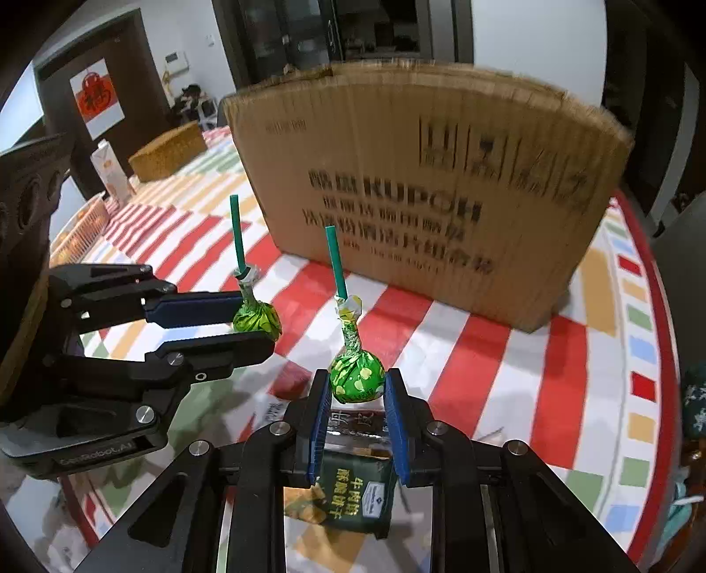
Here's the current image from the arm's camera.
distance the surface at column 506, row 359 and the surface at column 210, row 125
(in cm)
~229.0 cm

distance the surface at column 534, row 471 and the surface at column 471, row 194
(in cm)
~11.4 cm

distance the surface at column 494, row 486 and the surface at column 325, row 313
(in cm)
~16.5 cm

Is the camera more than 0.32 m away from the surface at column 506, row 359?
No

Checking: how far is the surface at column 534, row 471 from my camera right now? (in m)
~0.052 m

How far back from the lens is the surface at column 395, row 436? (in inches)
~3.2 in

